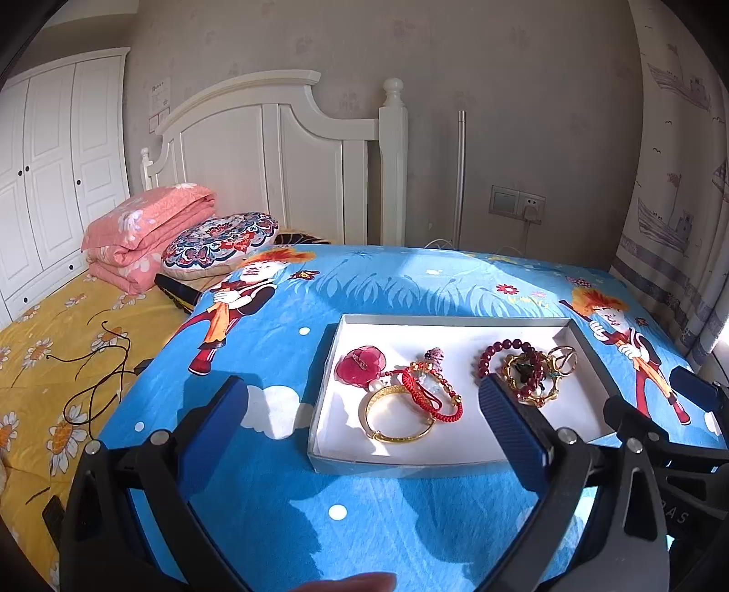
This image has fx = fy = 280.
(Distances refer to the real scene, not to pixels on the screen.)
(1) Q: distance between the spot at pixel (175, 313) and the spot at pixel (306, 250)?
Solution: about 18.4 inches
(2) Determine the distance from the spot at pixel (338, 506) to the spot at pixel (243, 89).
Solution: about 47.1 inches
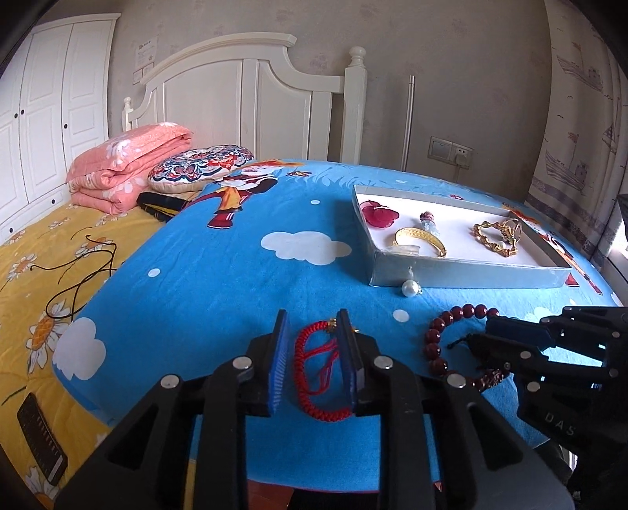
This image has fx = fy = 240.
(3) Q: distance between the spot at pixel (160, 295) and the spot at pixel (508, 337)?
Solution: about 10.4 inches
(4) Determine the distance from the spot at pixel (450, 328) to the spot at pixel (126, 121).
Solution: about 75.6 inches
